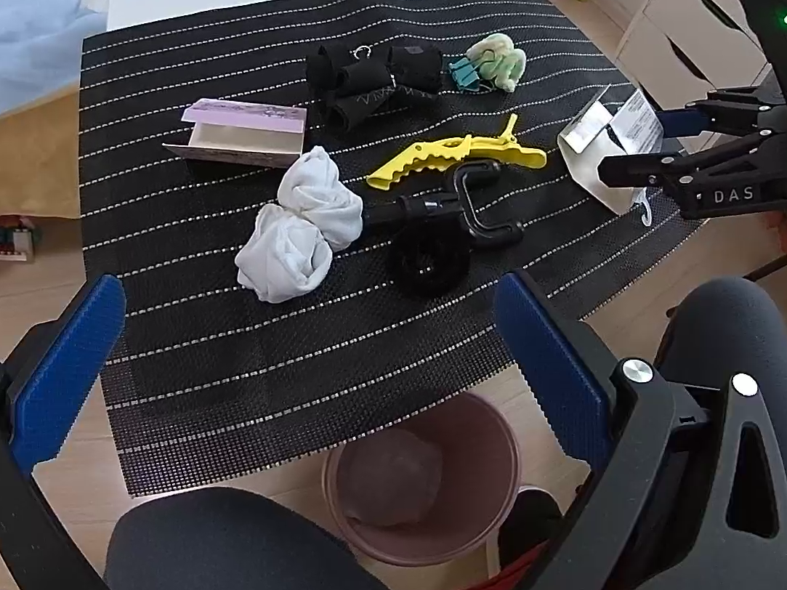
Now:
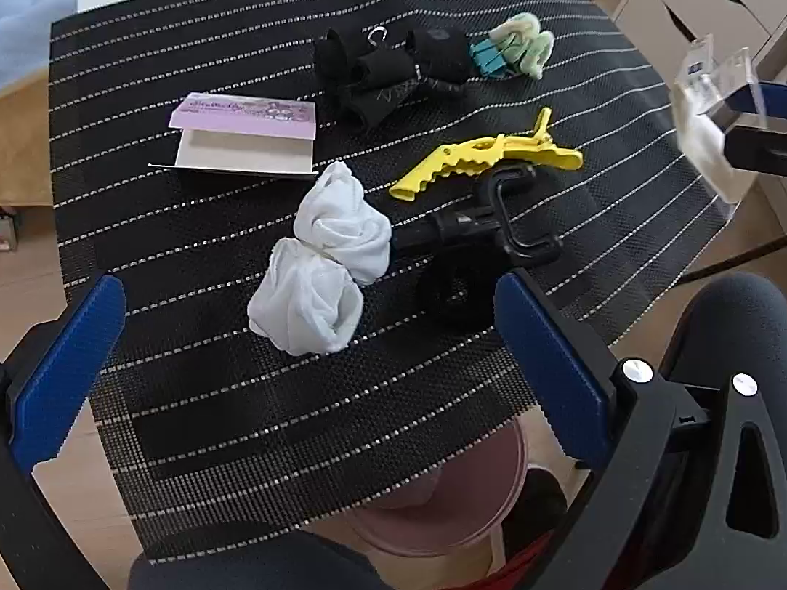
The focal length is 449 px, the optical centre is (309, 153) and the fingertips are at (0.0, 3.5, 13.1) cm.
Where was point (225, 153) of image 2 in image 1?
[229, 145]
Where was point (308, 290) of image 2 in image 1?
[283, 238]
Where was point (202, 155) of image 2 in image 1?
[210, 145]
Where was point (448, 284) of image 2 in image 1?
[414, 254]
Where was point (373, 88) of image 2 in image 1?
[353, 92]
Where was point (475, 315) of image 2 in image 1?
[440, 283]
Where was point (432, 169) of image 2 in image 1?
[404, 162]
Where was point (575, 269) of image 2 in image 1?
[539, 253]
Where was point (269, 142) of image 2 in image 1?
[265, 135]
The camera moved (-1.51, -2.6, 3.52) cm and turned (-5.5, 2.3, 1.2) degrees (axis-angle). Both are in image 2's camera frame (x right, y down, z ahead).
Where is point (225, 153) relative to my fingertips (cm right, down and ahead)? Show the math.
Same point in image 1: (229, 145)
Lens distortion: small
Corrected for the turn = (229, 145) rotated by (5.5, -2.3, -1.2) degrees = (209, 103)
Shift in y = 103 - 153 = -50 px
Pixels from centre = 103 - 153 = -50 px
Depth = (focal length · move down - pixels from centre · move ahead) / shift = (449 · (-2.6) - (-50) · 3.52) / (-50) = (-1167.4 - (-176)) / (-50) = -991.4 / (-50) = 19.8 cm
Right of the camera = (x - centre x) · depth / focal length = (225 - 309) · 19.8 / 449 = -3.7 cm
Down from the camera = (y - centre y) · depth / focal length = (153 - 153) · 19.8 / 449 = 0.0 cm
From the fingertips = (right, down, depth) - fingertips = (-3.7, 0.0, 19.8) - (0.0, 3.5, 13.1) = (-3.7, -3.5, 6.7) cm
Would closing now pinch that exact spot? no
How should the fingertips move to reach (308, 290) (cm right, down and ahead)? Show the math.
Same point in image 1: (283, 238)
Lens distortion: small
Corrected for the turn = (283, 238) rotated by (5.5, -2.3, -1.2) degrees = (267, 195)
Shift in y = 195 - 290 = -95 px
Pixels from centre = 195 - 153 = 42 px
Depth = (focal length · move down - pixels from centre · move ahead) / shift = (449 · (-2.6) - 42 · 3.52) / (-95) = (-1167.4 - 147.84) / (-95) = -1315.24 / (-95) = 13.8 cm
Right of the camera ≈ 0.0 cm
Down from the camera ≈ 4.4 cm
From the fingertips = (right, down, depth) - fingertips = (0.0, 4.4, 13.8) - (0.0, 3.5, 13.1) = (0.0, 0.9, 0.7) cm
Would closing now pinch that exact spot? maybe
